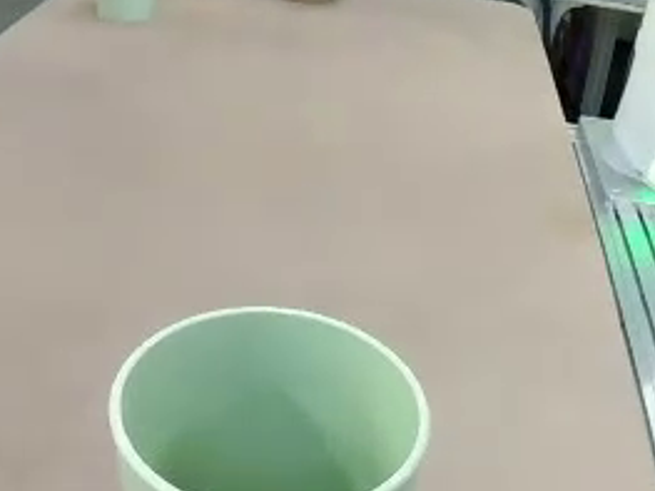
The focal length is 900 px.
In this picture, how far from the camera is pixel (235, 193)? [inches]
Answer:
26.6
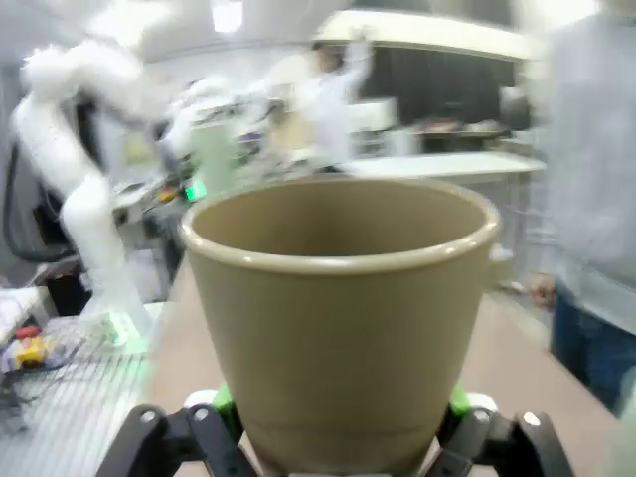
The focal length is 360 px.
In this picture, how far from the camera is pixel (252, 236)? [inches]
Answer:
4.3
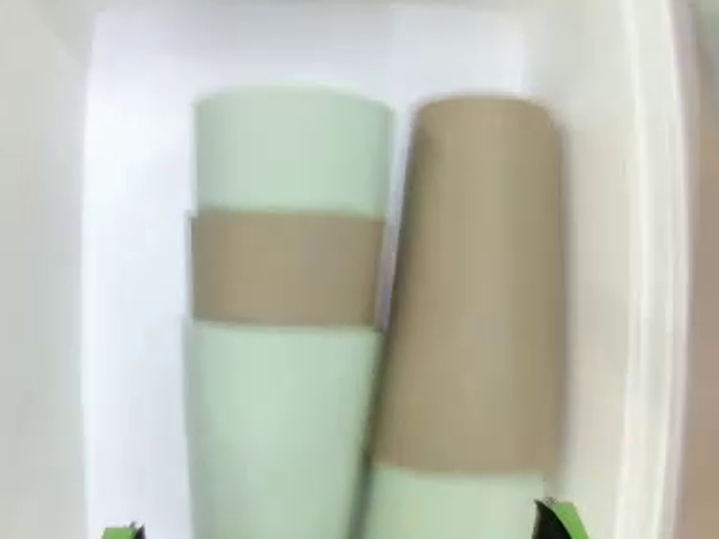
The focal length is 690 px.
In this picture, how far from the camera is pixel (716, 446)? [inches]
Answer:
16.5
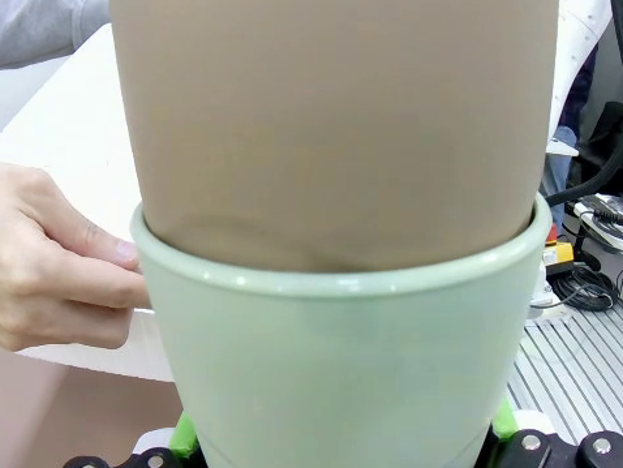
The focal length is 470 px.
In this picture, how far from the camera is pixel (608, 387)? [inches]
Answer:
24.0
